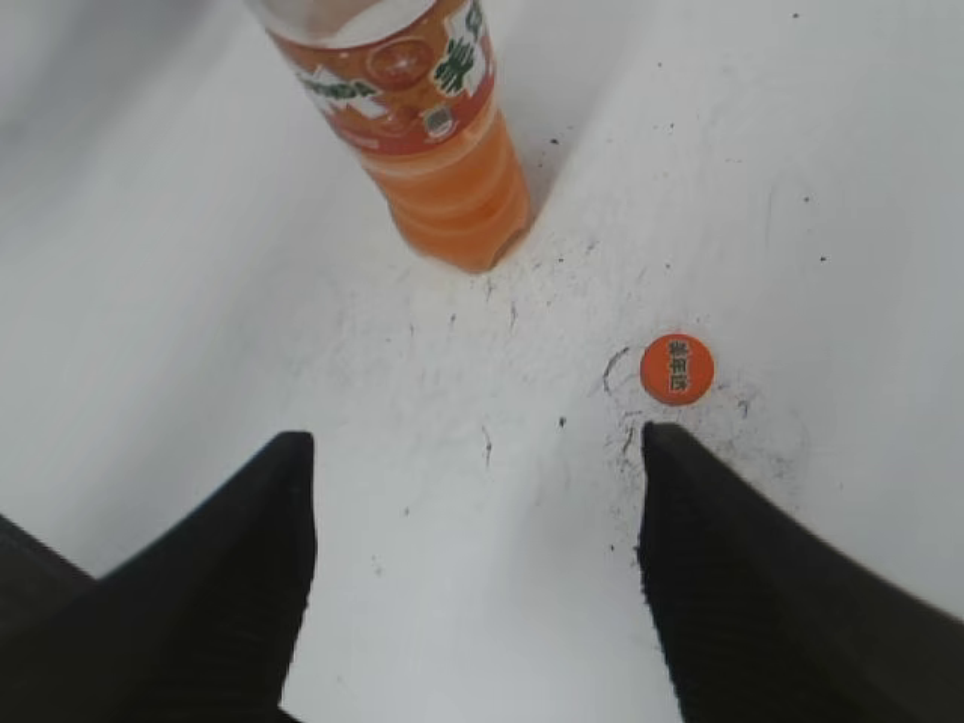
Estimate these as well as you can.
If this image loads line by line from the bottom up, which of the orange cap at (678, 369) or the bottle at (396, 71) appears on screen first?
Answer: the orange cap
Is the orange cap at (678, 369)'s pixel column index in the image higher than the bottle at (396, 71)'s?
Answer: yes
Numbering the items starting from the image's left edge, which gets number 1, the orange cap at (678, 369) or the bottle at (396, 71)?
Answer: the bottle
